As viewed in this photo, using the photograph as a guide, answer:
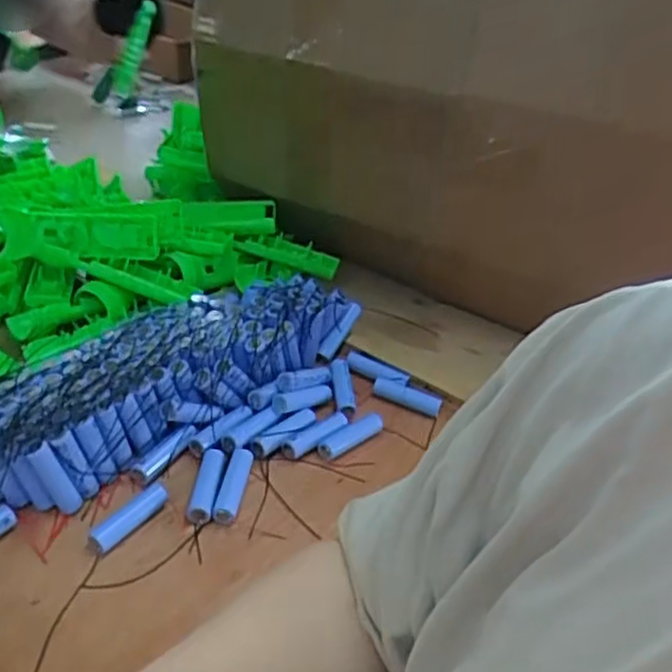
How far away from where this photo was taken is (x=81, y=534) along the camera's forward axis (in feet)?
1.726

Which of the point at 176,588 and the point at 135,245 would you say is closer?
the point at 176,588

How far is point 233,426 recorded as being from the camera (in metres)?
0.610

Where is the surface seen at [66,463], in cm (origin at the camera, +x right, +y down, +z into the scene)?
(-19.5, 9.3, 51.9)

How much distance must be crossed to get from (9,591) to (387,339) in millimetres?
444

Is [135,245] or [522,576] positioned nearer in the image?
[522,576]

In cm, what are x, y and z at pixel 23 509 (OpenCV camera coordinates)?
(-23.2, 12.9, 52.9)

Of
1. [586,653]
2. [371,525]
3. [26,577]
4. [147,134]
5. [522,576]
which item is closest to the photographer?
[586,653]

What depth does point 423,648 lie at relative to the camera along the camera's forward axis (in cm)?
31.9

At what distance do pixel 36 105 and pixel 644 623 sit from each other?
130.3 cm

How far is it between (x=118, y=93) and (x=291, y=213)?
23.03 inches

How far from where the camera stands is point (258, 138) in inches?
30.37

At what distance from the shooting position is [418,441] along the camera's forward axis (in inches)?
25.51

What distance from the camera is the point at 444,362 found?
0.788 m

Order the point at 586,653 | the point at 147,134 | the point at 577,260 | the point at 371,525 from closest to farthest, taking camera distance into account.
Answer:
the point at 586,653
the point at 371,525
the point at 577,260
the point at 147,134

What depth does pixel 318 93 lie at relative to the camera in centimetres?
66.5

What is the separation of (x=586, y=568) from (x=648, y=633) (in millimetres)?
30

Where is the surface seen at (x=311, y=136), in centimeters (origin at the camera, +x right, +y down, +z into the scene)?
(-2.6, -20.3, 74.7)

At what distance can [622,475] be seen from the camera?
0.240 m

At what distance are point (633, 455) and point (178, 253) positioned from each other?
57.8cm

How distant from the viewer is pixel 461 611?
28.9cm

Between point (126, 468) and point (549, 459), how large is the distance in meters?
0.406

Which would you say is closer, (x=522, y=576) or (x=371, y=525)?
(x=522, y=576)
